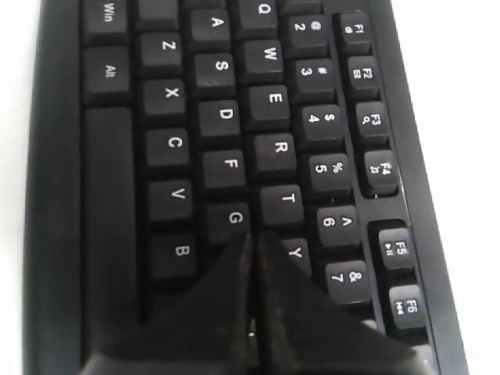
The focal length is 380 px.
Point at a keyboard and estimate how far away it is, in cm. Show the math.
Pixel: (195, 123)
Opposite edges: (28, 187), (428, 187)
Span in the image = 428 - 28 = 400 px
Real span ≈ 14.3 cm
Depth = focal length * real span / span in the image = 380 * 14.3 / 400 = 13.6 cm
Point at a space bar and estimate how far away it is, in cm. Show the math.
Pixel: (110, 296)
Opposite edges: (83, 231), (134, 231)
Span in the image = 134 - 83 = 51 px
Real span ≈ 1.7 cm
Depth = focal length * real span / span in the image = 380 * 1.7 / 51 = 12.7 cm
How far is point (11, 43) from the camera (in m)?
0.157
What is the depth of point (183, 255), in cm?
12.7
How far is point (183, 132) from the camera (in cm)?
13.7
